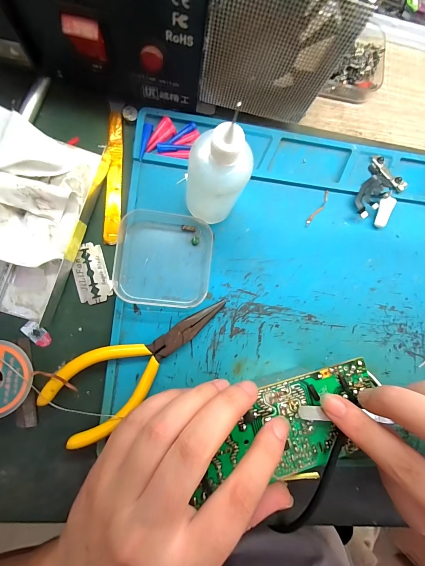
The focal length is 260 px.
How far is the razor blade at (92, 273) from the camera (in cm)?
18.1
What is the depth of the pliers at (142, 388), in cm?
17.5
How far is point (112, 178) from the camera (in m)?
0.184
